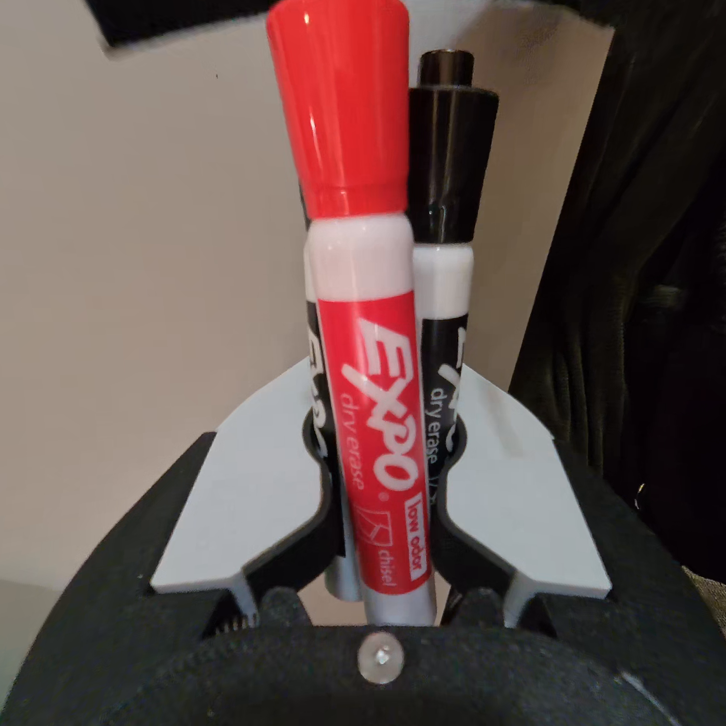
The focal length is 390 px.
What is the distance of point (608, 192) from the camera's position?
259 millimetres

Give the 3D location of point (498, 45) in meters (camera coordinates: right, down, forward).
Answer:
(0.063, -0.142, 0.185)

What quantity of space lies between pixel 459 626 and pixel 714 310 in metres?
0.233

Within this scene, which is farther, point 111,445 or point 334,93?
point 111,445

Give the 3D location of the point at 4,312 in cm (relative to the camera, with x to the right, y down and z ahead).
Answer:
(-16.7, -2.1, 19.8)

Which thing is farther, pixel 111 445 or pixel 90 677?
pixel 111 445

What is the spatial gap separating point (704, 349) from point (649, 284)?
2.41 inches

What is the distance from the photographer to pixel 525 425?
94 mm

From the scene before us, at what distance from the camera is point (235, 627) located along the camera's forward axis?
0.207ft

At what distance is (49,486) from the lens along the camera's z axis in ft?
0.684

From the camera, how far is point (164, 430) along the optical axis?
0.206m

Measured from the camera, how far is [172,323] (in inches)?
7.85

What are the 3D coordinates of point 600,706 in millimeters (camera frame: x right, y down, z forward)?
(28, 41, 41)

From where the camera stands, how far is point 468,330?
0.201m

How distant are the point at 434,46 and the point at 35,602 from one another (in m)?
0.347

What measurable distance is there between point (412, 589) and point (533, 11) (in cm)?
24.0

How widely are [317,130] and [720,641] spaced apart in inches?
3.55

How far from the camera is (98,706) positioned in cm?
4.8

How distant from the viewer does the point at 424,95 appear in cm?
6.4
